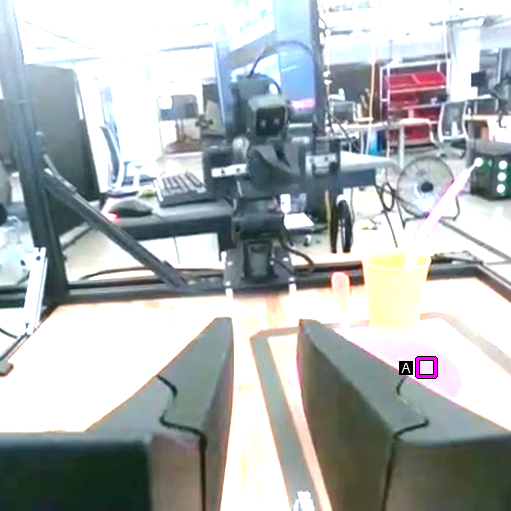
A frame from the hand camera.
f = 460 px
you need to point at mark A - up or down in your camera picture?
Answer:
down
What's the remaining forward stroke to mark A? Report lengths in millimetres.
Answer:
278
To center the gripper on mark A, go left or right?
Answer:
right
